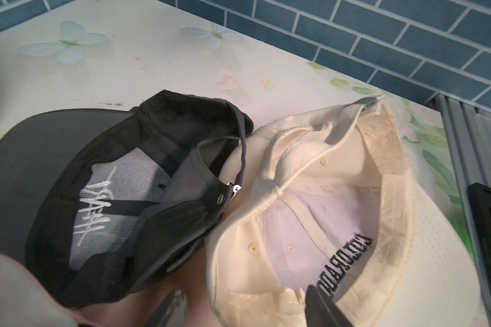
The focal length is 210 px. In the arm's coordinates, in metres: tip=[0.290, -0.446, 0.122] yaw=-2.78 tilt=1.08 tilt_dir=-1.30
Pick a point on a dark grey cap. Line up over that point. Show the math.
Dark grey cap: at (85, 176)
Going straight down, the gripper lands at: (223, 309)
Gap right in the image ≈ -0.140 m
Gap up in the image ≈ 0.100 m
Image right, in the arm's axes = (cos(yaw), sin(yaw)) = (cos(-2.78), sin(-2.78)) = (-0.935, -0.354)
Image up, in the arm's axes = (-sin(yaw), cos(yaw)) = (0.354, -0.935)
Move = gap right × image right + gap up × image up = -0.140 × (-0.935, -0.354) + 0.100 × (0.354, -0.935) = (0.166, -0.044) m
Target = tip + move = (0.290, -0.446) + (0.166, -0.044) = (0.456, -0.490) m
Length of the move = √(0.166² + (-0.044)²) = 0.172 m
Already lined up (within 0.02 m)? 0.172 ≥ 0.02, so no
